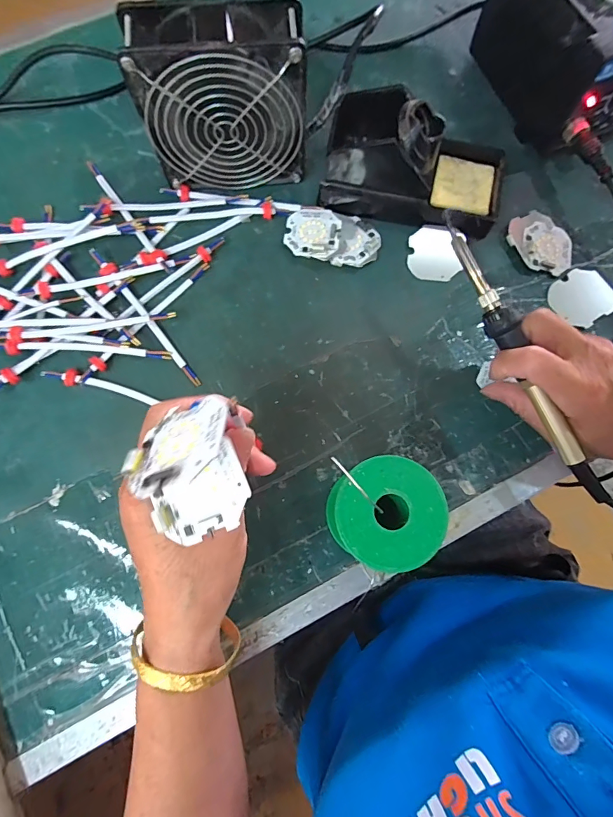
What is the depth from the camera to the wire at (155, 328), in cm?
33.4
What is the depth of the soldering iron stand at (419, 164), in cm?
33.4
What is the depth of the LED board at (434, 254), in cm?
35.5
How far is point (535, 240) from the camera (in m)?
0.351
